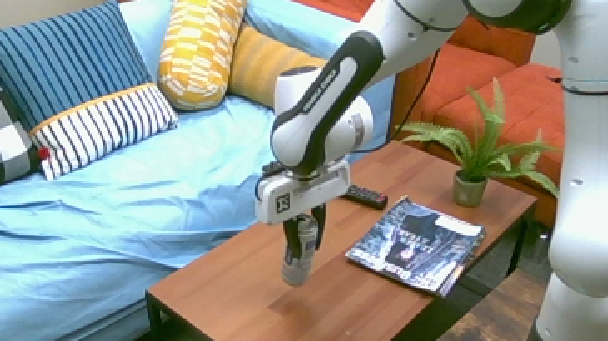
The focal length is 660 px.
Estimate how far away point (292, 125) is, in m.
0.969
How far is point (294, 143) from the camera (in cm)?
97.1
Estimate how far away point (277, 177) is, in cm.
113.2
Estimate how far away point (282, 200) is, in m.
1.140
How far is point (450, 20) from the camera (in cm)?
82.8
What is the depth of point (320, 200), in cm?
119.7
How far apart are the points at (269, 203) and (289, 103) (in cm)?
17.1
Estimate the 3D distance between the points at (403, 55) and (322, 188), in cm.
37.3
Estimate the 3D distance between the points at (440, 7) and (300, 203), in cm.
45.5
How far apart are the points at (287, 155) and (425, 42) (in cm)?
25.7
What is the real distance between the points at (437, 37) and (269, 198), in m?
0.399
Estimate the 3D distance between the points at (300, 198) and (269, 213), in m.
0.071
